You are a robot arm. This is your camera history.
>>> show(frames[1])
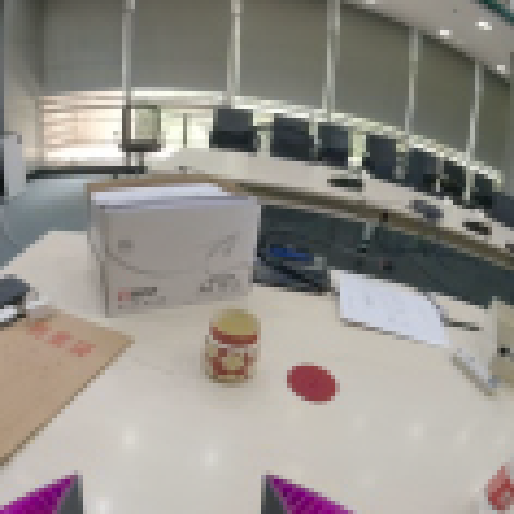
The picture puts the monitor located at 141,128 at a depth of 4.55m.
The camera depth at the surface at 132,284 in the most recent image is 0.69m.
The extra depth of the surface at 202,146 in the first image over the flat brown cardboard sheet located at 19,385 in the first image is 4.57m.
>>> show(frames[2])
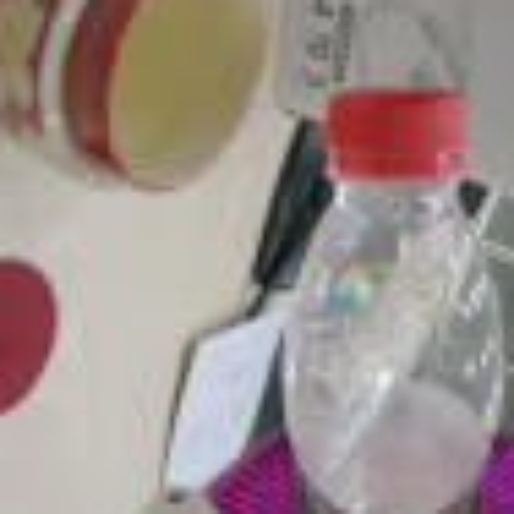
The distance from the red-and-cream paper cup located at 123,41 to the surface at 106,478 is 0.37m.
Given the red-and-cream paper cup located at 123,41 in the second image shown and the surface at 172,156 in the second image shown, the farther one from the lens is the surface at 172,156 in the second image shown.
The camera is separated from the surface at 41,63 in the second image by 0.11m.
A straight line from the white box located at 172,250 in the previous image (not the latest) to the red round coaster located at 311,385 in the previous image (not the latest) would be 0.35m long.
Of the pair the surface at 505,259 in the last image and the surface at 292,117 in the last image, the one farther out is the surface at 505,259 in the last image.
